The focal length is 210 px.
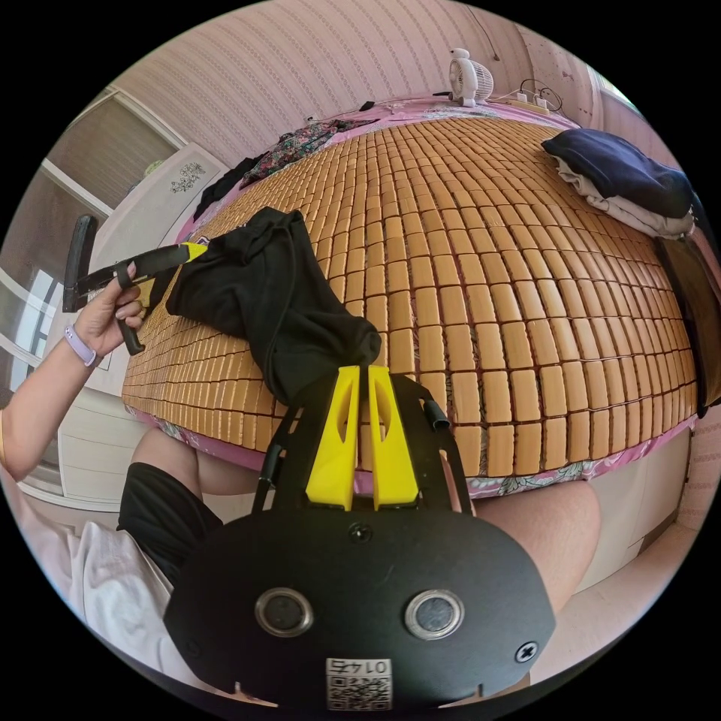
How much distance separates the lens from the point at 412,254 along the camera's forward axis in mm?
205

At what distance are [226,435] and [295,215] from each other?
360 millimetres

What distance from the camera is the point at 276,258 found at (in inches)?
9.91

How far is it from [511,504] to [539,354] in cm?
13.2

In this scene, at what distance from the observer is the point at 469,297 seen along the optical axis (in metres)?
0.172

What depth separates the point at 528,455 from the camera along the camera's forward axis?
123 mm

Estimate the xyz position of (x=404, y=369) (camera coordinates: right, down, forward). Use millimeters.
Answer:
(36, 2, 176)

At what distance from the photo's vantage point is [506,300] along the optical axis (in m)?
0.158

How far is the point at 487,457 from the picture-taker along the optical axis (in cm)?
13.6

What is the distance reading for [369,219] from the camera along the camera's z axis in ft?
0.814

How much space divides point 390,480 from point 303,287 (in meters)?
0.231

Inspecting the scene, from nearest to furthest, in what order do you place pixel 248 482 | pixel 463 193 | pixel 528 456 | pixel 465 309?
1. pixel 528 456
2. pixel 465 309
3. pixel 463 193
4. pixel 248 482

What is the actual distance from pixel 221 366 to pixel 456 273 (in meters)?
0.326

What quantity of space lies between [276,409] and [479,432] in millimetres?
194

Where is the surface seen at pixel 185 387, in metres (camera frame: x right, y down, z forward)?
(-0.325, 0.036, 0.306)

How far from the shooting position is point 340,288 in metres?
0.231

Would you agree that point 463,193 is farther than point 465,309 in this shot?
Yes

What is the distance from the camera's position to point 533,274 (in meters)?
0.153

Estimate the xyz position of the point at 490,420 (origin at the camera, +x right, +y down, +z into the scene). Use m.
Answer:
(0.099, 0.040, 0.140)

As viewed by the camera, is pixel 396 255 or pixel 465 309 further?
pixel 396 255

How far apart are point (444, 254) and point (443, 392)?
144mm

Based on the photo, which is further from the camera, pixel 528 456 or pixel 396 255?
pixel 396 255

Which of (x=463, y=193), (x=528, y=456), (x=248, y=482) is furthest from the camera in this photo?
(x=248, y=482)
